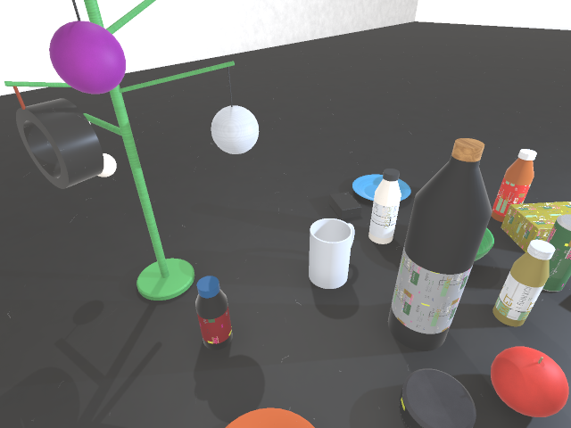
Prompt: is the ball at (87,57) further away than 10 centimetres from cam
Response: Yes.

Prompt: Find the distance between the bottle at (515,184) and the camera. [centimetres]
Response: Looks like 74.9 centimetres.

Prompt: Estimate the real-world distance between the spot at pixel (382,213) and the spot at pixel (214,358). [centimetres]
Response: roughly 40.9 centimetres

